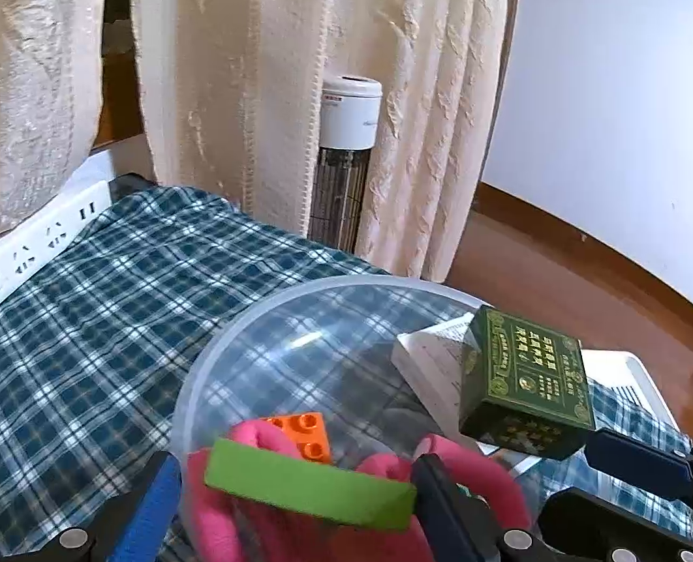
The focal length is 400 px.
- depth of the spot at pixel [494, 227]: 88.6 inches
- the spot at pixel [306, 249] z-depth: 13.6 inches
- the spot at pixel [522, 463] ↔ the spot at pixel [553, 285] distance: 76.6 inches
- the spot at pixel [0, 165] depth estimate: 8.0 inches
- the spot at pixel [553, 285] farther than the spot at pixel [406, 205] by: 26.2 inches
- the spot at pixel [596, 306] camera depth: 70.9 inches
